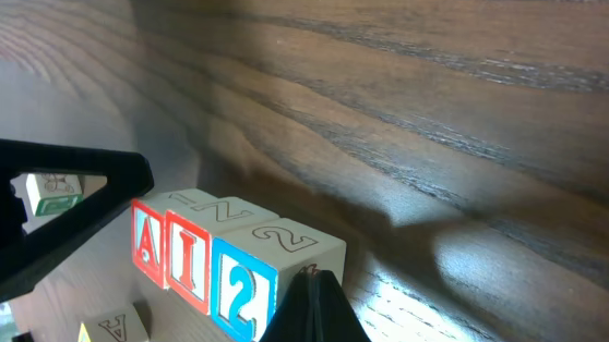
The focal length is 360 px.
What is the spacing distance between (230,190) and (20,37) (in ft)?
1.291

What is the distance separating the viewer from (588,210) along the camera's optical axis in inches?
2.74

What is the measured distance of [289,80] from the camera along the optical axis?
122mm

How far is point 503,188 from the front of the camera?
80 mm

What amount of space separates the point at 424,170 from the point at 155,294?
7.29 inches

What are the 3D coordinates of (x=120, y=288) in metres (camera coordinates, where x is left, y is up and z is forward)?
(0.130, -0.083, 0.251)

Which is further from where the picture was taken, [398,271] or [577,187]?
[398,271]

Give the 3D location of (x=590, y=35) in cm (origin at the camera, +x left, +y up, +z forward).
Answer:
(-5.5, 2.6, 6.7)

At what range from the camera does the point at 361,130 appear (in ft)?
0.341

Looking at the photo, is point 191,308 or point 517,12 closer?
point 517,12

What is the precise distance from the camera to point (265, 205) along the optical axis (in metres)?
0.136

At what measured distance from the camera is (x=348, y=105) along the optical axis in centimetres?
10.6

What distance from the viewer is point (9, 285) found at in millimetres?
130

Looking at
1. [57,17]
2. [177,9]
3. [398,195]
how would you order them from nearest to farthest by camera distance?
1. [398,195]
2. [177,9]
3. [57,17]

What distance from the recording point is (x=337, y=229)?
4.47 inches

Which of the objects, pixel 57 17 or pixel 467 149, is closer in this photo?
pixel 467 149

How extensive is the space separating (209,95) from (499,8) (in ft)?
0.377

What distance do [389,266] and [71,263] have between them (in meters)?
0.341

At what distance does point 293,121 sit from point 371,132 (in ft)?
0.104

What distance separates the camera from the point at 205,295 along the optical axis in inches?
4.33

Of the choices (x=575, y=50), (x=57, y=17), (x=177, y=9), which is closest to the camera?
(x=575, y=50)

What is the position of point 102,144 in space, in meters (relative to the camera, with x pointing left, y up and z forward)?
(0.142, 0.019, 0.248)
